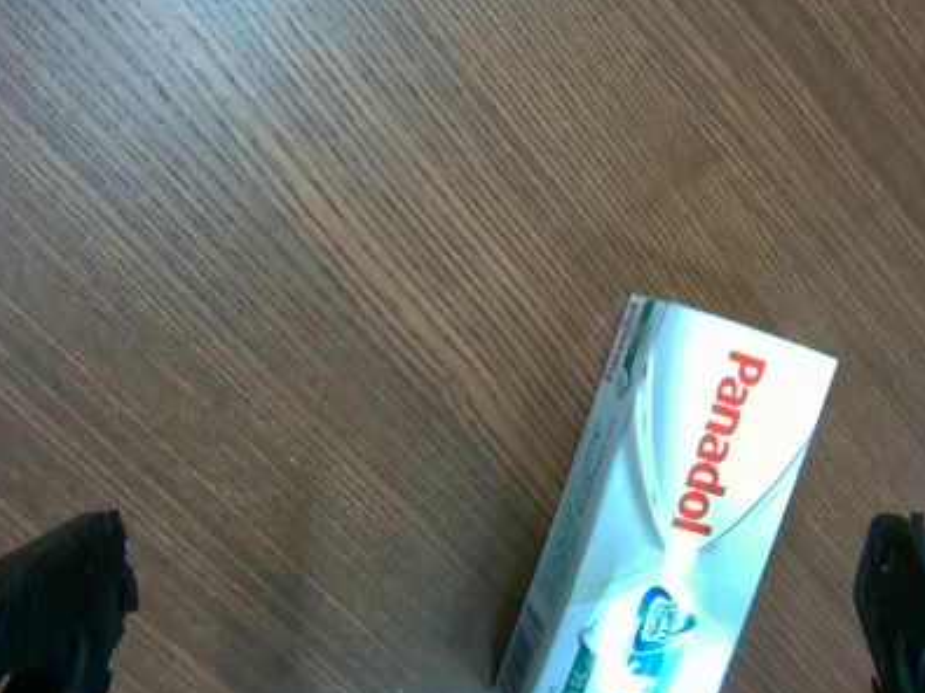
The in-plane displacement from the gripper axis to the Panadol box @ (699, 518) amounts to 5.1 cm right and 6.5 cm down.
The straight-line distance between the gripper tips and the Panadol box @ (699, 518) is 11.2 cm.
